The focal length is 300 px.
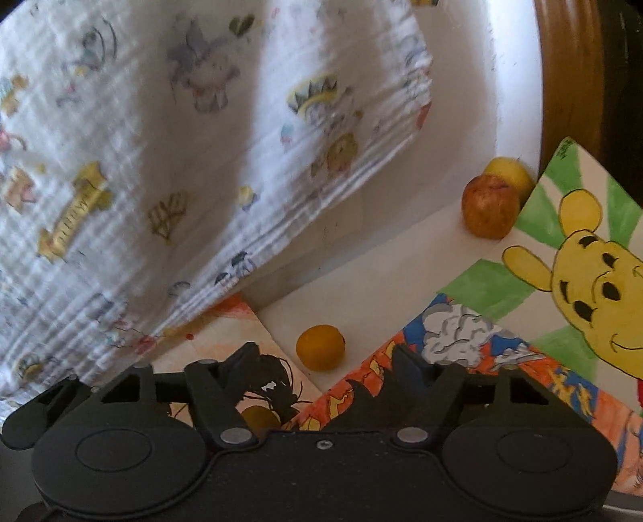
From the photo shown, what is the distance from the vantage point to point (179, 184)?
0.168 m

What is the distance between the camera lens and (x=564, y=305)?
0.654 feet

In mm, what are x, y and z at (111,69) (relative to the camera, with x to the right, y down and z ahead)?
(-112, -109, 98)

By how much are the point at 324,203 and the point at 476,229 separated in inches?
6.31

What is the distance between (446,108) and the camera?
0.258 metres

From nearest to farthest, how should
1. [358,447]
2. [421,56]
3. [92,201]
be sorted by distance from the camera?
[358,447] < [92,201] < [421,56]

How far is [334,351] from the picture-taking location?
0.205 meters

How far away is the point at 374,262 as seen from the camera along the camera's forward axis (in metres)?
0.290

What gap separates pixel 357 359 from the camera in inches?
8.60

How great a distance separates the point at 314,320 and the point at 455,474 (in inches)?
8.62

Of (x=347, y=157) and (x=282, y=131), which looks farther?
(x=347, y=157)

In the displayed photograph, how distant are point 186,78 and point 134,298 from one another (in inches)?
5.98

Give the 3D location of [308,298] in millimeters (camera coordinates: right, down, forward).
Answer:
(-15, 20, 275)

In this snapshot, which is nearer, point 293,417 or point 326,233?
point 293,417

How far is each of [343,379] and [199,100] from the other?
211 millimetres

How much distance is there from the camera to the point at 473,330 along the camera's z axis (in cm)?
20.6

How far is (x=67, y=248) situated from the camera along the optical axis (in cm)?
13.7

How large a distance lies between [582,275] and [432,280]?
15.8 cm

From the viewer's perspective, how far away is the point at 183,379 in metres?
0.086

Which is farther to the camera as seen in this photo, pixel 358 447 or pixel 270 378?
pixel 270 378

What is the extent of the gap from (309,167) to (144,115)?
113 millimetres

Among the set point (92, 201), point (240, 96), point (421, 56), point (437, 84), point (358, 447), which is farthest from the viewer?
point (437, 84)

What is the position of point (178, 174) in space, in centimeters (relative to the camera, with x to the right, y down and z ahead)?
(-9.1, -6.4, 16.4)
